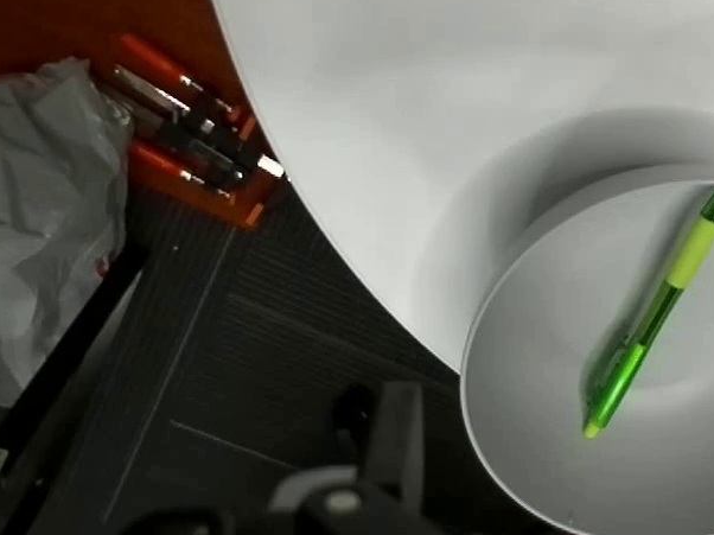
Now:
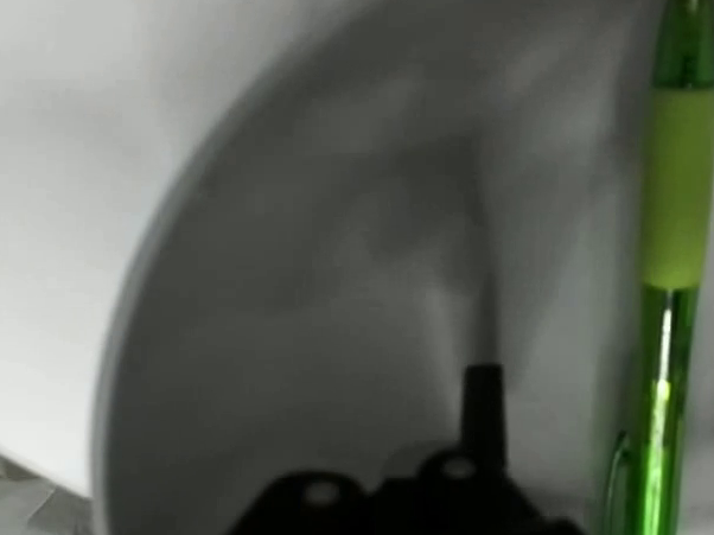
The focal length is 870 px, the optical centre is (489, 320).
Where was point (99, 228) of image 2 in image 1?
[445, 176]
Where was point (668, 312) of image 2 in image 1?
[662, 293]
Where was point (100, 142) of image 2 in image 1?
[465, 145]
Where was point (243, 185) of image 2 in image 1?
[573, 213]
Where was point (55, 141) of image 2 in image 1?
[447, 137]
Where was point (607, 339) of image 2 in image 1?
[630, 295]
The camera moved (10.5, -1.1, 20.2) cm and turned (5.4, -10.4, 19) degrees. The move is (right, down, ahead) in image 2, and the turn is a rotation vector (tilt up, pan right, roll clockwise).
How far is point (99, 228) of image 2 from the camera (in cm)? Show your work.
In image 1: (445, 176)
Lens distortion: small
Corrected for the turn = (445, 176) rotated by (-5.4, 10.4, -19) degrees = (570, 254)
Shift in x = 570 - 99 = 471 px
Pixels from centre = 570 - 489 = 81 px
Depth = (focal length · move right - pixels from centre · move ahead) / shift = (870 · 10.5 - 81 · 20.2) / 471 = (9135 - 1636.2) / 471 = 7498.8 / 471 = 15.9 cm
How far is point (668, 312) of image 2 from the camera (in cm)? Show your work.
In image 1: (662, 293)
Lens distortion: small
Corrected for the turn = (662, 293) rotated by (-5.4, 10.4, -19) degrees = (825, 290)
Shift in x = 825 - 668 = 157 px
Pixels from centre = 825 - 489 = 336 px
Depth = (focal length · move right - pixels from centre · move ahead) / shift = (870 · 10.5 - 336 · 20.2) / 157 = (9135 - 6787.2) / 157 = 2347.8 / 157 = 15.0 cm
